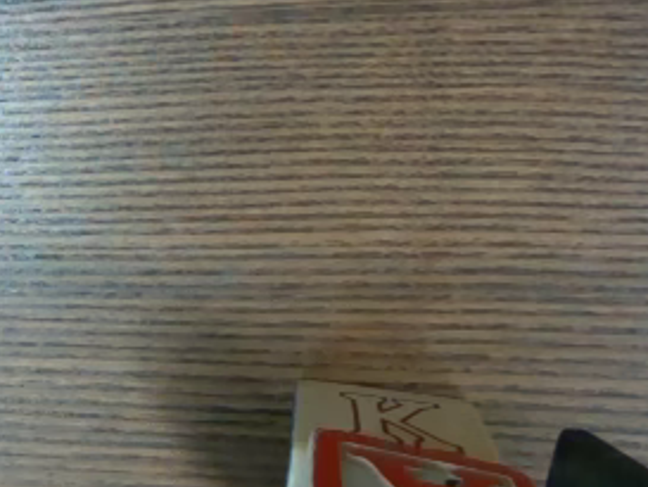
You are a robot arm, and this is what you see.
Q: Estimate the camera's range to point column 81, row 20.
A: Roughly 13.0 centimetres.
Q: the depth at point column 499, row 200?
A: Roughly 13.5 centimetres.
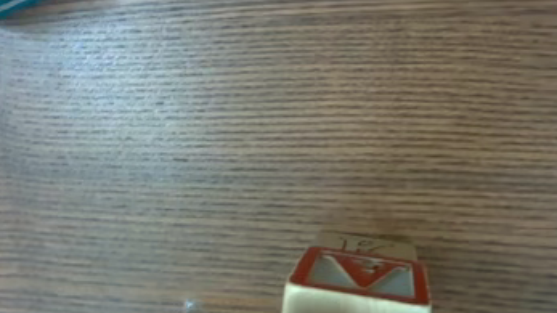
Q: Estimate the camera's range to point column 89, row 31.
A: Roughly 17.3 centimetres.
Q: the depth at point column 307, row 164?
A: Roughly 16.2 centimetres.
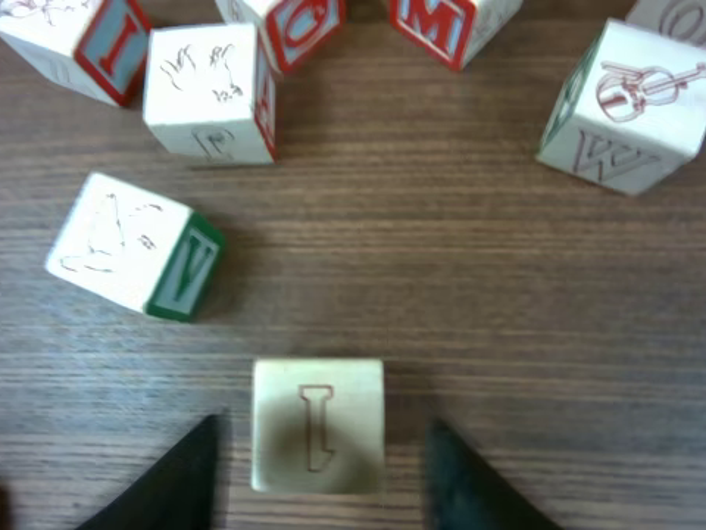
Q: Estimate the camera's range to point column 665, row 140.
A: Roughly 12.0 centimetres.
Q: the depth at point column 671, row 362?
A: Roughly 13.7 centimetres.
